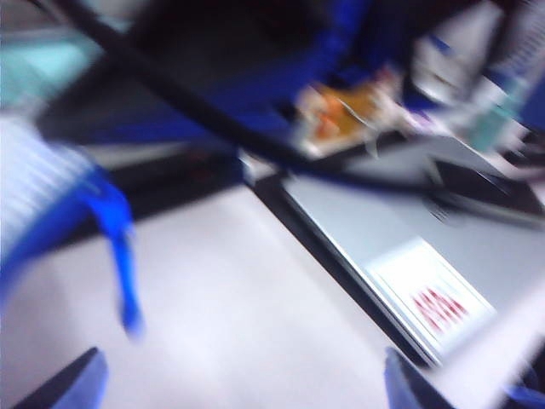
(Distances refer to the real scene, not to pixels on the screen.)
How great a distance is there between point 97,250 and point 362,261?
24.5cm

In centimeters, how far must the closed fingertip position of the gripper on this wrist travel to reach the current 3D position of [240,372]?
22.1

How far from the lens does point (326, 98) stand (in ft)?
1.473

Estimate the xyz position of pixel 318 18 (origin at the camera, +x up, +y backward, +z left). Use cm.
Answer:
(4.5, -9.3, -0.9)

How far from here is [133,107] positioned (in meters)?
0.104

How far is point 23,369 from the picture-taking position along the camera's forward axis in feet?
0.875

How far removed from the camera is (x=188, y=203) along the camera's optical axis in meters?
0.409

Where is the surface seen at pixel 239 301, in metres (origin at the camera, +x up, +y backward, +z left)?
(-0.084, -0.340, 0.035)

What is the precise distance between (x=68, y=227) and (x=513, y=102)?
0.632 metres

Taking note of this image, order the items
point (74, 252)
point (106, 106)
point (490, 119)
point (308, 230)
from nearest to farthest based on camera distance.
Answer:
point (106, 106) < point (74, 252) < point (308, 230) < point (490, 119)

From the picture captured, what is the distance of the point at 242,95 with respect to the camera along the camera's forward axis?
0.349 ft

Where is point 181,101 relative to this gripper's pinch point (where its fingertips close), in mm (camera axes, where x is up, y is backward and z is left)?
(64, -3, 15)

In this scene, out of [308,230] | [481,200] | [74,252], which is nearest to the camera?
[74,252]

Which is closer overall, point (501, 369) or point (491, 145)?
point (501, 369)

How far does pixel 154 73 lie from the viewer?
0.096 m

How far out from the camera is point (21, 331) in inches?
11.22

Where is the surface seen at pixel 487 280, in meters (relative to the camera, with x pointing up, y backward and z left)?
(-0.076, -0.390, -0.208)

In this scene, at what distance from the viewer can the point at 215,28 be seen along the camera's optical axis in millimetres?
107

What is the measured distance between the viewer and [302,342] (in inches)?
12.76

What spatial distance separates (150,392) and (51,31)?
1.227 feet

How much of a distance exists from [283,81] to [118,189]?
293mm

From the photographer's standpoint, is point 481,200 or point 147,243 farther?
point 481,200

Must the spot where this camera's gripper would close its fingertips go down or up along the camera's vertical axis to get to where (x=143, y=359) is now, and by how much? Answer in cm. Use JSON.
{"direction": "down", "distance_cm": 7.6}

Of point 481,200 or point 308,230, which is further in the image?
point 481,200

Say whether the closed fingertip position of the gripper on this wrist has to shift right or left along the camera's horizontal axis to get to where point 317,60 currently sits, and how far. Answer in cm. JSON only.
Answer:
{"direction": "right", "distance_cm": 1.9}

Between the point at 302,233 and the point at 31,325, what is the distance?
24.7 centimetres

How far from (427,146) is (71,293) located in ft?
1.572
